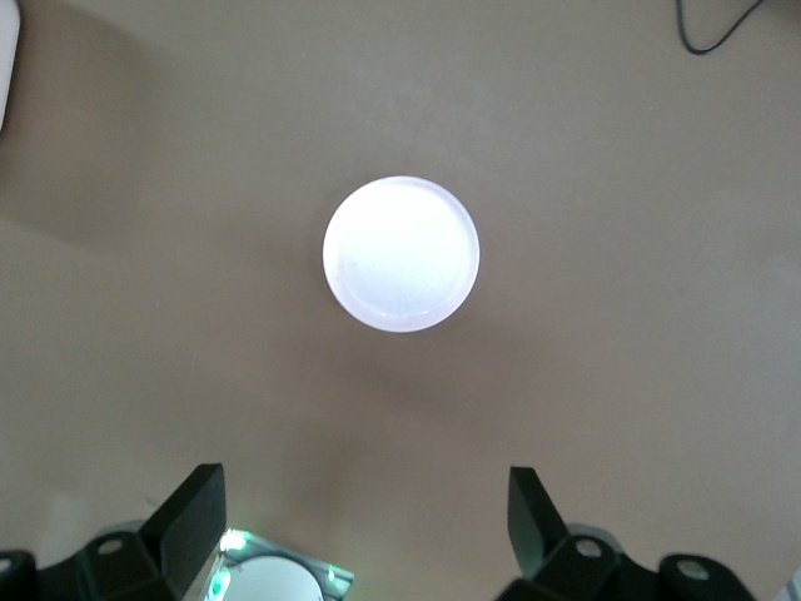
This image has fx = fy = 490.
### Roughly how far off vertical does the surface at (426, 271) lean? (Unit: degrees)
89

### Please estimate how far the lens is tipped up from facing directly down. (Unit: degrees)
14

